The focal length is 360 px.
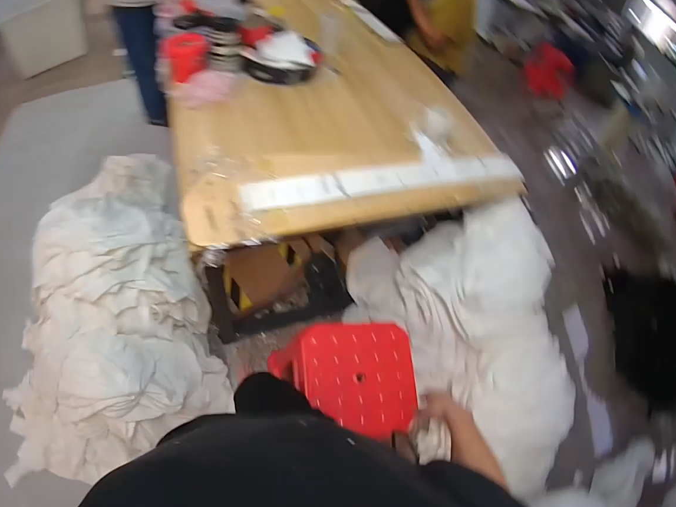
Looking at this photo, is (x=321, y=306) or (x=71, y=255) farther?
(x=321, y=306)

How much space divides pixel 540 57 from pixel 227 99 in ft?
8.363

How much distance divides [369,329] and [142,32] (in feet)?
5.124

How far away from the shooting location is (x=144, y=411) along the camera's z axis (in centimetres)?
85.5

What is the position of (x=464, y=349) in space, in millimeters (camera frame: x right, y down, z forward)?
(412, 299, 1076)

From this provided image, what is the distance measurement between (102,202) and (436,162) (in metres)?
1.022

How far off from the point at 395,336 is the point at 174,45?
3.427 ft

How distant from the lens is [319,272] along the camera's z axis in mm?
1394

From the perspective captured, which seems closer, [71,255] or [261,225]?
[261,225]

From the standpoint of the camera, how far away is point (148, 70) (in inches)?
56.36

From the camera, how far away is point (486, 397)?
0.947 metres

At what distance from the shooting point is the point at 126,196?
4.382 ft

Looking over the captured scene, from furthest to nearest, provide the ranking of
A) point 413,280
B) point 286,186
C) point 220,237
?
1. point 413,280
2. point 286,186
3. point 220,237

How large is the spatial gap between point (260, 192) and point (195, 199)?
14.4cm

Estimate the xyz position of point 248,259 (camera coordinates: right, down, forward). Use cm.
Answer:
(-31.1, 2.0, 123.8)

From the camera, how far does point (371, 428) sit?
82.6 cm

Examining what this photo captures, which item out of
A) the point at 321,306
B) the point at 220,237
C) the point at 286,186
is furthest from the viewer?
the point at 321,306

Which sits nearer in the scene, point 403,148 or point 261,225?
point 261,225

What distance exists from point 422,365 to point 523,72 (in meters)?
2.297

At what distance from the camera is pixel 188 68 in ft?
2.907

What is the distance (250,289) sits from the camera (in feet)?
4.041

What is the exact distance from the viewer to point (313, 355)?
0.867 metres

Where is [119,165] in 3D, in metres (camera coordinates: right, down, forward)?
(-0.938, -0.397, 1.337)
